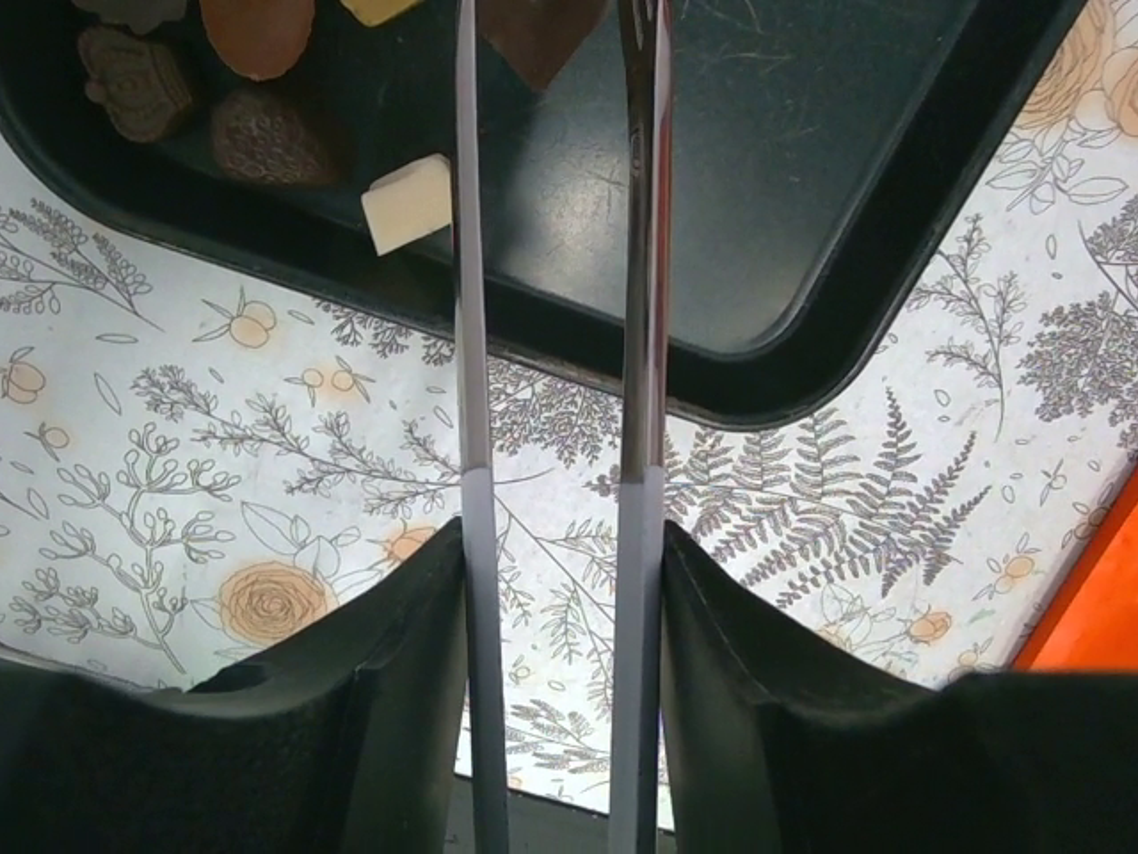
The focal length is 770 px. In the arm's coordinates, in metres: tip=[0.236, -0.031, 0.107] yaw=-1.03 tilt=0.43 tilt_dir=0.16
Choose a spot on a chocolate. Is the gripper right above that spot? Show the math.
Chocolate: at (141, 88)
Spot straight below the gripper: (523, 378)
Offset right in the image ≈ -0.087 m
Offset up in the image ≈ 0.077 m
Image right, in the arm's axes = (cos(yaw), sin(yaw)) = (cos(-1.03), sin(-1.03)) = (0.515, -0.857)
Image up, in the arm's axes = (-sin(yaw), cos(yaw)) = (0.857, 0.515)
Move = offset right · image right + offset up · image up = -0.087 · (0.515, -0.857) + 0.077 · (0.857, 0.515) = (0.021, 0.114) m
New position = tip + move = (0.236, -0.031) + (0.021, 0.114) = (0.257, 0.083) m
Distance to move = √(0.021² + 0.114²) = 0.116 m
Lined up (within 0.02 m)? 0.116 ≥ 0.02, so no
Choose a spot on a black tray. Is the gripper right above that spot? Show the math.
Black tray: at (847, 96)
Spot straight below the gripper: (523, 378)
Offset right in the image ≈ 0.097 m
Offset up in the image ≈ 0.072 m
Image right, in the arm's axes = (cos(yaw), sin(yaw)) = (cos(-1.03), sin(-1.03)) = (0.515, -0.857)
Image up, in the arm's axes = (-sin(yaw), cos(yaw)) = (0.857, 0.515)
Move = offset right · image right + offset up · image up = 0.097 · (0.515, -0.857) + 0.072 · (0.857, 0.515) = (0.112, -0.046) m
New position = tip + move = (0.236, -0.031) + (0.112, -0.046) = (0.348, -0.077) m
Distance to move = √(0.112² + (-0.046)²) = 0.121 m
Lined up (within 0.02 m)? 0.121 ≥ 0.02, so no
